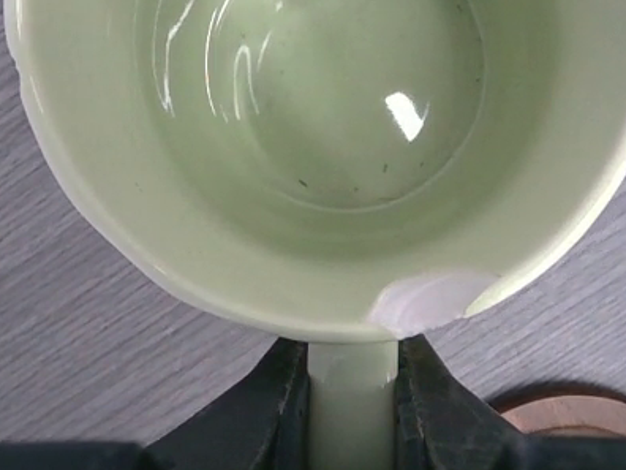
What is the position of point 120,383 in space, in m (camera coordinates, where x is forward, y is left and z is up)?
(0.202, 0.055, -0.043)

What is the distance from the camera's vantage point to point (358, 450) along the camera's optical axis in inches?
4.16

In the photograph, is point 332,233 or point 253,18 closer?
point 332,233

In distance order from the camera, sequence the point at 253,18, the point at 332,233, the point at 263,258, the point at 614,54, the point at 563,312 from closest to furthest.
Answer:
the point at 614,54 → the point at 263,258 → the point at 332,233 → the point at 253,18 → the point at 563,312

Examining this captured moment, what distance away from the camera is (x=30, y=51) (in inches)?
3.77

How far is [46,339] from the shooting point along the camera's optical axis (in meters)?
0.20

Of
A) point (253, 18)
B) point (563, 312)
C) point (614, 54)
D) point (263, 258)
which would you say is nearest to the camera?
point (614, 54)

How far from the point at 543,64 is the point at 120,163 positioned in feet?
0.23

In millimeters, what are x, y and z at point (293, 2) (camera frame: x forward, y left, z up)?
(169, 4, 57)

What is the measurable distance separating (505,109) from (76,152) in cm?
8.0

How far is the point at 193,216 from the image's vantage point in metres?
0.12

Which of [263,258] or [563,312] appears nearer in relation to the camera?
[263,258]

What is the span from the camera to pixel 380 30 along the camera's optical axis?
6.64 inches

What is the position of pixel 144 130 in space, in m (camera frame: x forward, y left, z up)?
(0.123, 0.029, 0.018)

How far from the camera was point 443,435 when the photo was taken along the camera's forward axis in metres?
0.08

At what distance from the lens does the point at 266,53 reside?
0.555 feet

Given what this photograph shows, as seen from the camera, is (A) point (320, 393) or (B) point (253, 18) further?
(B) point (253, 18)

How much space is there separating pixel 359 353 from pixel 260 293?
0.02 metres

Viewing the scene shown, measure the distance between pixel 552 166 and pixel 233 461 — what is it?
0.06m

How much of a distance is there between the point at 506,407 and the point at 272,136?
0.10 metres

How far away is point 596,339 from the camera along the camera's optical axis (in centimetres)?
19.4

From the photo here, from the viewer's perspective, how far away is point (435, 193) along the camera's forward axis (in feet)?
0.48

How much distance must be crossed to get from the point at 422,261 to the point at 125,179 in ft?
0.15
